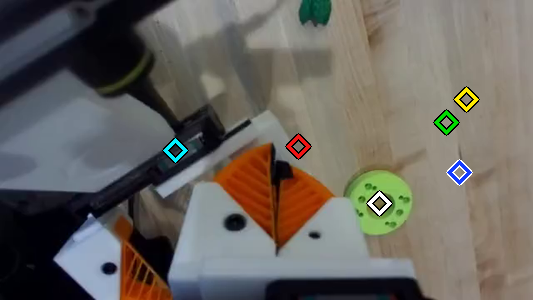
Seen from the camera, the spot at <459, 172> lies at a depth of 416 mm.
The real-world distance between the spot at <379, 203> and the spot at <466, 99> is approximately 173 mm.
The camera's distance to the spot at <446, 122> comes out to 395 mm.
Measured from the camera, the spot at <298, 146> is 386 mm away.
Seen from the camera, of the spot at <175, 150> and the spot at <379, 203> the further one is the spot at <379, 203>.
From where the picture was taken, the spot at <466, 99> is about 390 mm away.
